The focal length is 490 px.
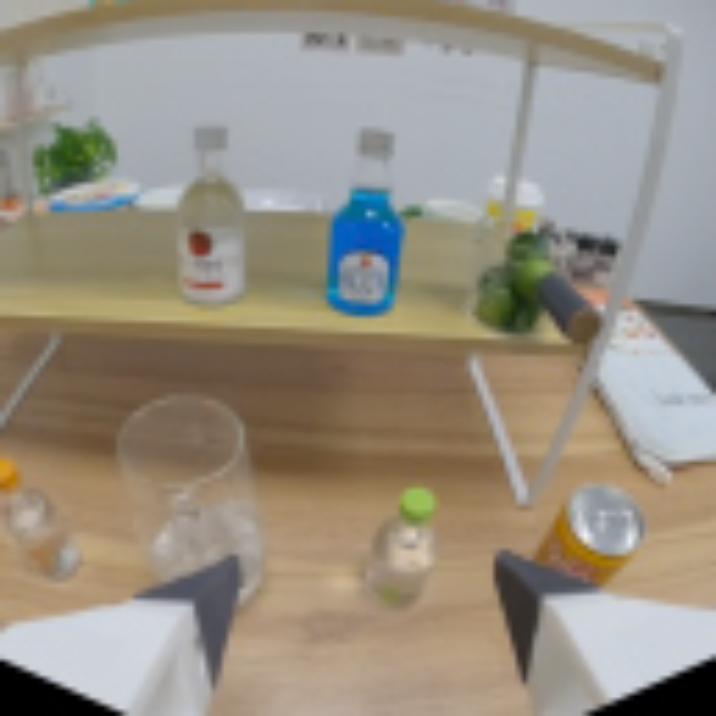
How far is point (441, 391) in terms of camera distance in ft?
1.576

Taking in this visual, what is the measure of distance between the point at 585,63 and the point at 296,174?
1.887m

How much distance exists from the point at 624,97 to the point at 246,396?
2.260m

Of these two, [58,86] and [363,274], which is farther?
[58,86]

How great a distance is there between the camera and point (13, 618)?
0.224 metres

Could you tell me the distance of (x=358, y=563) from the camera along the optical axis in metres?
0.313

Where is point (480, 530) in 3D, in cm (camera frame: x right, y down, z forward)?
(9.1, 13.0, 34.1)

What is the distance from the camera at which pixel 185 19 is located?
0.598 feet

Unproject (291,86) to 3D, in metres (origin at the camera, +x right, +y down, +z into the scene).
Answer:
(-0.271, -1.098, 1.732)

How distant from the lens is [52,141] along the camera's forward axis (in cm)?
137.7

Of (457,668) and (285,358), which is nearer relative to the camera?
(457,668)

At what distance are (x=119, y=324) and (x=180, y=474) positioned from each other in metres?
0.093

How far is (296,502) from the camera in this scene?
352 millimetres

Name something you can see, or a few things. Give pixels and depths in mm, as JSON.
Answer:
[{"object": "red label", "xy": [213, 224], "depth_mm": 236}, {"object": "yellow-green cap", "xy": [419, 502], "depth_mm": 233}, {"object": "orange cap", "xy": [8, 474], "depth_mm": 218}, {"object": "wooden shelf rack", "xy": [97, 296], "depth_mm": 265}]

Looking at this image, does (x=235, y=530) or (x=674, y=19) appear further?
(x=674, y=19)

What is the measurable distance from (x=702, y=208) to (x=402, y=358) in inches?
100.96

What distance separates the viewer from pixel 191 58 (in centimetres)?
162.4

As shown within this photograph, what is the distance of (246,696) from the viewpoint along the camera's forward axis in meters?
0.224
